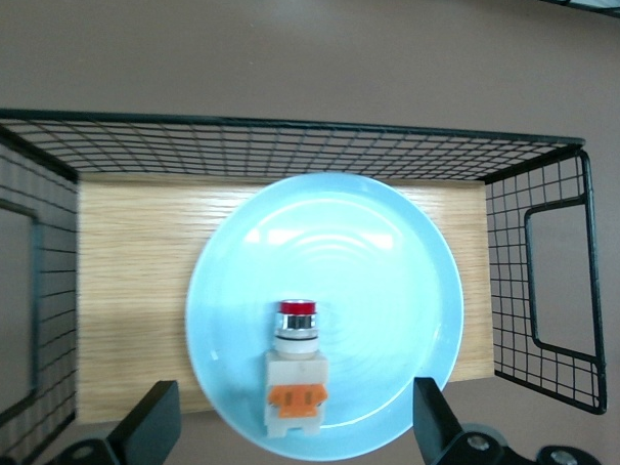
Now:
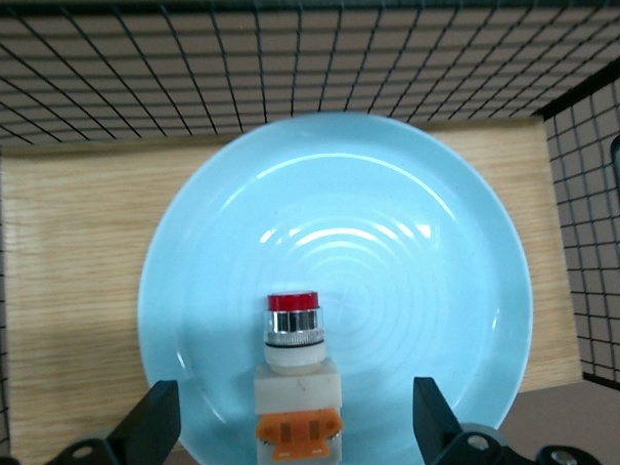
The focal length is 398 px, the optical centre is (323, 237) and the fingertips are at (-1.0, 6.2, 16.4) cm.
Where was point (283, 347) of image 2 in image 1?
[289, 340]
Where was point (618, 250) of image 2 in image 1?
[523, 286]
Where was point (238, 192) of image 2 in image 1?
[261, 223]
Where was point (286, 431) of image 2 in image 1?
[289, 398]
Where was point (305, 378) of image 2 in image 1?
[304, 362]
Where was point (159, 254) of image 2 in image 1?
[202, 266]
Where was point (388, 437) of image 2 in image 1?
[356, 408]
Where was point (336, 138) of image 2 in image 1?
[334, 189]
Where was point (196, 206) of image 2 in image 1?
[231, 232]
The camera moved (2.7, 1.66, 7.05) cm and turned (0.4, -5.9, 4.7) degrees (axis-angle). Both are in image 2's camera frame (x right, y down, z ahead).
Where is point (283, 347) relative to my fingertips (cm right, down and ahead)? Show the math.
Same point in image 1: (289, 340)
Lens distortion: small
Without the rotation = (289, 340) rotated by (-0.4, 5.9, -4.7) degrees = (339, 343)
Parallax in x = 339 - 283 = 56 px
Pixels from centre = 339 - 323 = 16 px
Depth = (focal length * move right - pixels from centre * move ahead) / parallax = (398 * 2.7 - 16 * 7.05) / 56 = (1074.6 - 112.8) / 56 = 961.8 / 56 = 17.2 cm
Right of the camera = (x - centre x) * depth / focal length = (283 - 323) * 17.2 / 398 = -1.7 cm
Down from the camera = (y - centre y) * depth / focal length = (347 - 237) * 17.2 / 398 = 4.8 cm
Offset = (right, down, depth) - fingertips = (-1.7, 4.8, 17.2) - (-1.0, 6.2, 16.4) = (-0.7, -1.4, 0.8) cm
Would closing now pinch that exact spot? maybe
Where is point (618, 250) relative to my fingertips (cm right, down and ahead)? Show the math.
Same point in image 1: (523, 286)
Lens distortion: small
Without the rotation = (523, 286) rotated by (-0.4, 5.9, -4.7) degrees = (581, 273)
Parallax in x = 581 - 618 = -37 px
Pixels from centre = 581 - 323 = 258 px
Depth = (focal length * move right - pixels from centre * move ahead) / parallax = (398 * 2.7 - 258 * 7.05) / (-37) = (1074.6 - 1818.9) / (-37) = -744.3 / (-37) = 20.1 cm
Right of the camera: about 15.1 cm
Down from the camera: about 0.6 cm
Offset = (right, down, depth) - fingertips = (15.1, 0.6, 20.1) - (-1.0, 6.2, 16.4) = (16.1, -5.6, 3.7) cm
Would closing now pinch that exact spot? no
